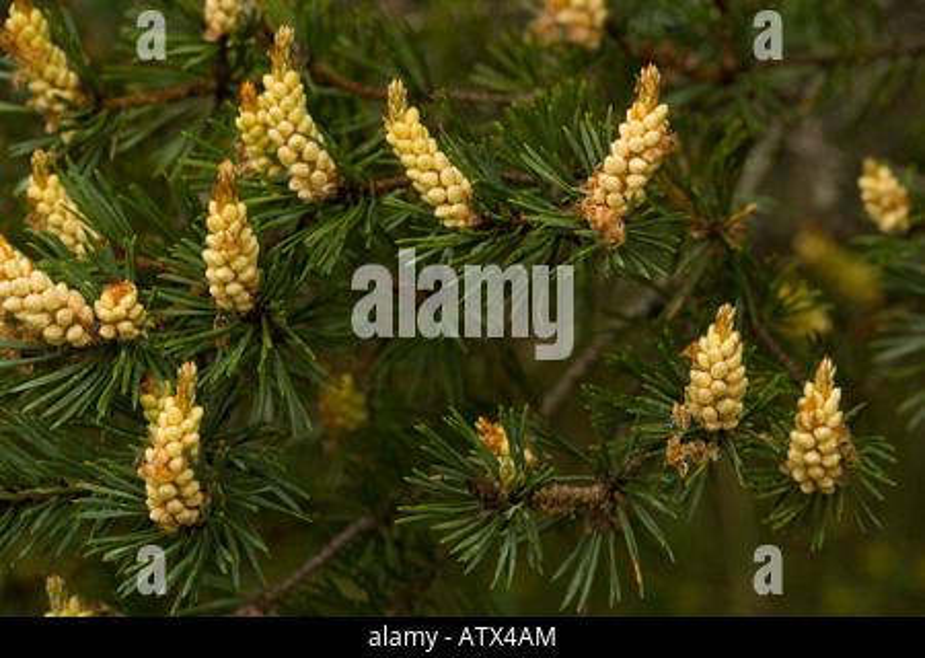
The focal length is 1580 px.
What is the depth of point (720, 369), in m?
0.318
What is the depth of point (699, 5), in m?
0.425
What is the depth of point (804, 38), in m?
0.472
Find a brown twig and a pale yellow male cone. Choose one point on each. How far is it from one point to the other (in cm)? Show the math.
Brown twig: pixel (307, 568), depth ≈ 39.5 cm
Pale yellow male cone: pixel (627, 163), depth ≈ 32.2 cm
Difference across the image ≈ 11.8 cm
Depth difference = 39.5 - 32.2 = 7.3 cm
Distance = sqrt(difference across the image^2 + depth difference^2) = sqrt(11.8^2 + 7.3^2) = 13.9 cm
